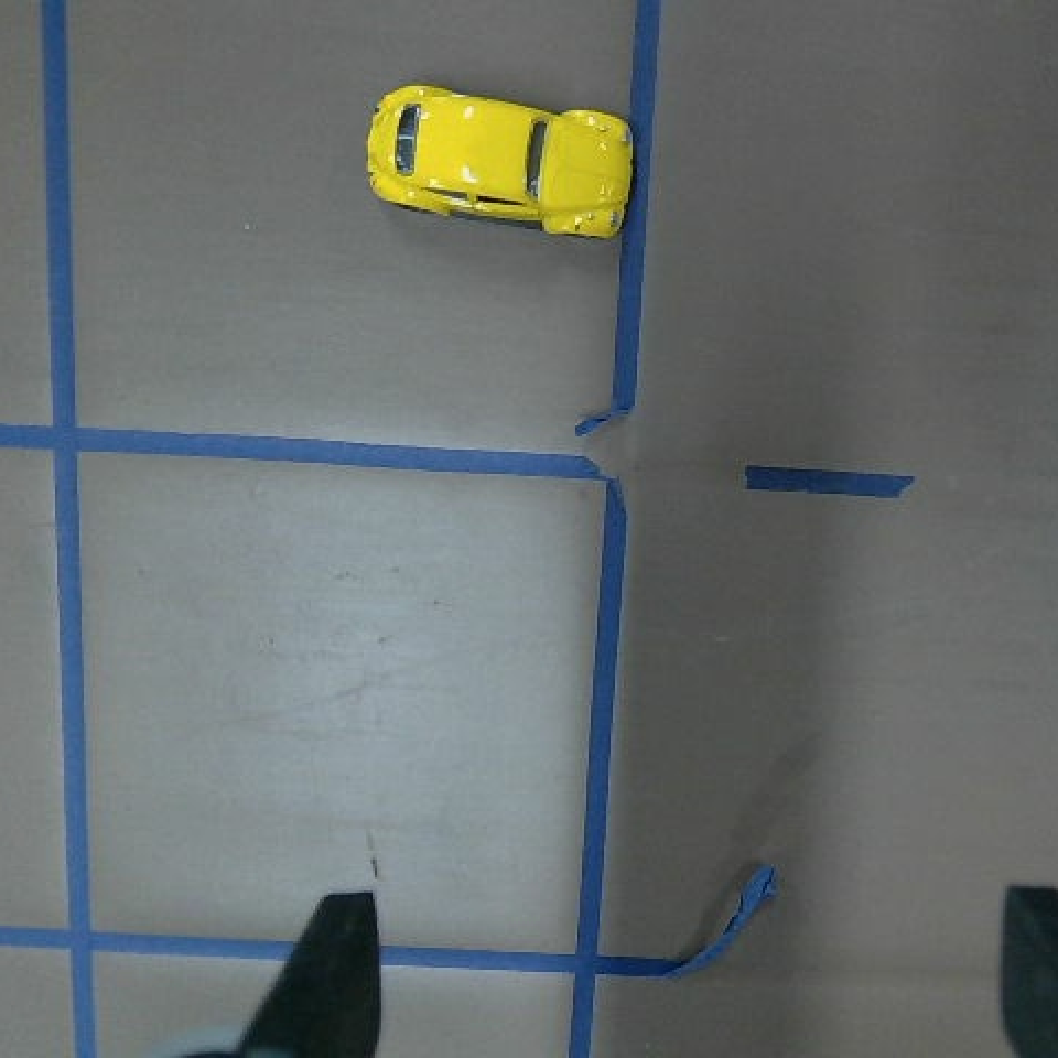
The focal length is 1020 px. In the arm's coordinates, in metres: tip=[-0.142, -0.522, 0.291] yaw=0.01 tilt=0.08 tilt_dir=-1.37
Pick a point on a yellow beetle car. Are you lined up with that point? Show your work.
Yellow beetle car: at (446, 153)
Spot straight below the gripper: (634, 539)
Error right in the image ≈ -0.073 m
Error up in the image ≈ 0.160 m
Image right, in the arm's axes = (cos(yaw), sin(yaw)) = (cos(0.01), sin(0.01)) = (1.000, 0.010)
Image up, in the arm's axes = (-sin(yaw), cos(yaw)) = (-0.010, 1.000)
Move = error right × image right + error up × image up = -0.073 × (1.000, 0.010) + 0.160 × (-0.010, 1.000) = (-0.075, 0.159) m
Goal = tip + move = (-0.142, -0.522) + (-0.075, 0.159) = (-0.217, -0.363) m
Distance to move = √((-0.075)² + 0.159²) = 0.176 m
Lined up (within 0.02 m)? 0.176 ≥ 0.02, so no
